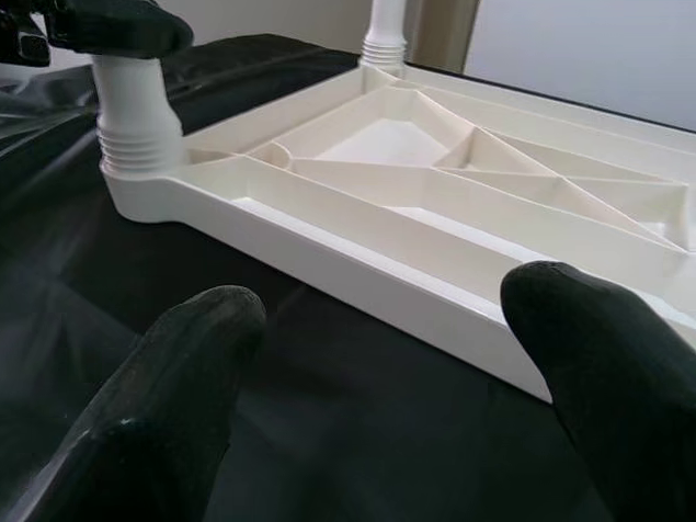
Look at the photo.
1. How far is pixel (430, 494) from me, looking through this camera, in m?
0.137m
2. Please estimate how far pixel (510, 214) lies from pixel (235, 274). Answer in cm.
14.1cm
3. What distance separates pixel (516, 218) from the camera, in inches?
8.9in
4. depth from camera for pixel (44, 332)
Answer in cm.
17.6cm
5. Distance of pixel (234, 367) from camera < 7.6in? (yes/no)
yes
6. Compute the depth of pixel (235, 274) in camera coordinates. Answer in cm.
21.1cm
